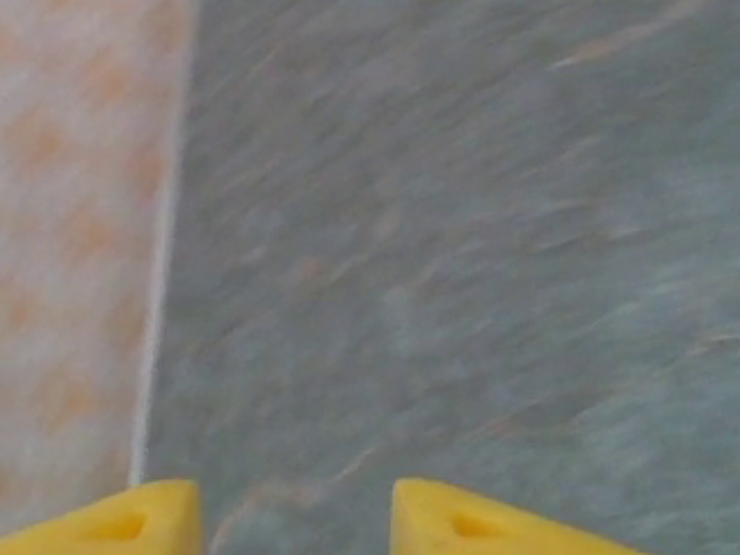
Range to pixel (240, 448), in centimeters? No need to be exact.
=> 64 centimeters.
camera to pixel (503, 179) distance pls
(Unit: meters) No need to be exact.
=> 0.51 meters.
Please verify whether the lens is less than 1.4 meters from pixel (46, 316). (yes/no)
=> Yes.
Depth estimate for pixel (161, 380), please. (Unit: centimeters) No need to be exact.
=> 72 centimeters.
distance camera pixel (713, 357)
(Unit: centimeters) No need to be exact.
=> 43 centimeters.
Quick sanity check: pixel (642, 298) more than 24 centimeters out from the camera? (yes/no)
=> Yes.
